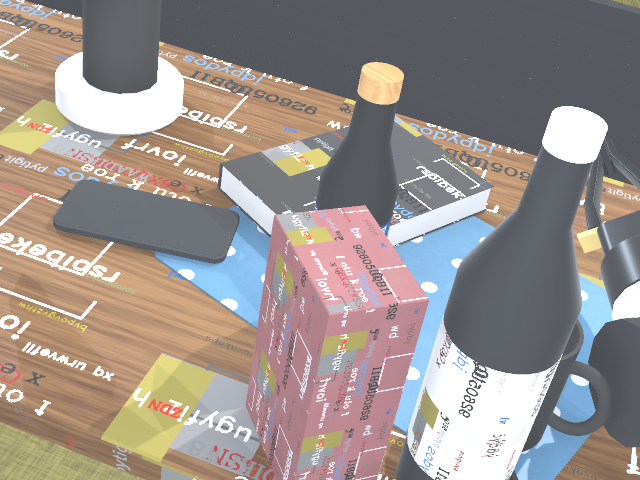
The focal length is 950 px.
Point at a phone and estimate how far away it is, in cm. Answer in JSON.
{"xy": [148, 221], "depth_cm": 85.7}
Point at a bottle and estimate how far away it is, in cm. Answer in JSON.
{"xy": [506, 321], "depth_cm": 54.1}
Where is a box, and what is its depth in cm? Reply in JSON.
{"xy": [331, 345], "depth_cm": 55.6}
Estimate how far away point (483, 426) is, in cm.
59.0
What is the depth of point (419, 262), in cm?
88.3
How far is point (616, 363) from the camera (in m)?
0.687
